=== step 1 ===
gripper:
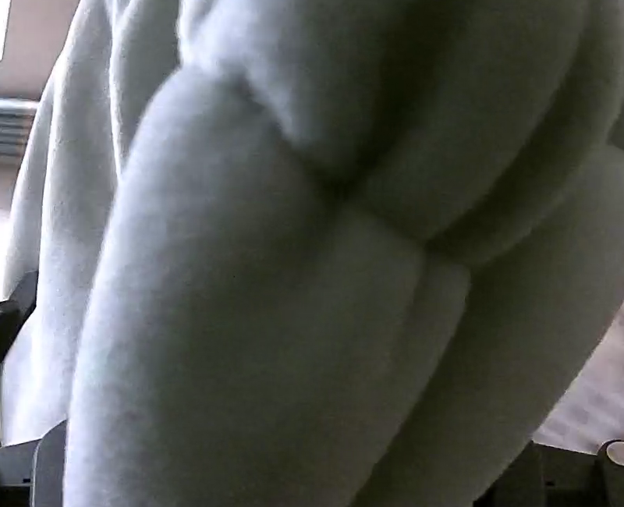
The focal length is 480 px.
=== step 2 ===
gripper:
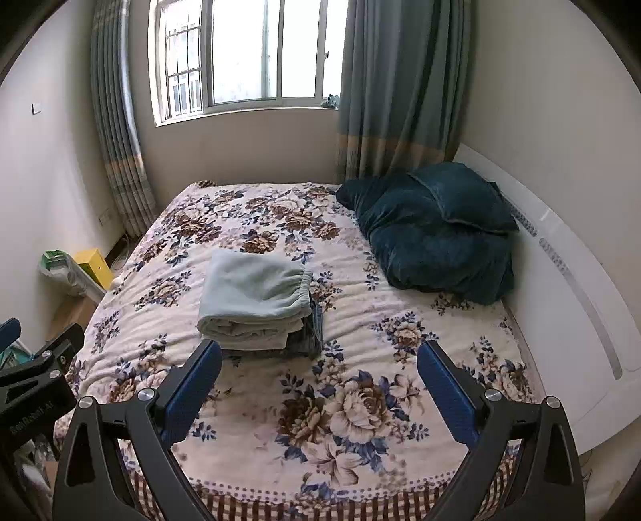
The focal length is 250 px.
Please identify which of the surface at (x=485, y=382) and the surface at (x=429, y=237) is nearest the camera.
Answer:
surface at (x=485, y=382)
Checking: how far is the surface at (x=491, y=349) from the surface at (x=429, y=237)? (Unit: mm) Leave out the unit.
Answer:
515
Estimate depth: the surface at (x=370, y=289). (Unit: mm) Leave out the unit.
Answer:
952
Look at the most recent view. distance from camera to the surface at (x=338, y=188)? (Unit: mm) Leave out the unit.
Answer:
1504
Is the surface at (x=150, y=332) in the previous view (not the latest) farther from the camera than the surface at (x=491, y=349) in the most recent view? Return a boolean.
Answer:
false
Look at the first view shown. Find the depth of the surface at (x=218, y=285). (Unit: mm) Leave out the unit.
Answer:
44
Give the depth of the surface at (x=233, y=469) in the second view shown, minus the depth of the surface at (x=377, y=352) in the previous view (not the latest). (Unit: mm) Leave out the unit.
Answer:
399
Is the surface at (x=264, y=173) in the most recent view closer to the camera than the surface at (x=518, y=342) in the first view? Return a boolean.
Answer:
false
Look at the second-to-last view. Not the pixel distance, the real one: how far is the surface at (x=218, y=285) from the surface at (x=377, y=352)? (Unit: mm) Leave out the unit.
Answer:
17
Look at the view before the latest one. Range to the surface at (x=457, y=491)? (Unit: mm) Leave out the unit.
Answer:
58
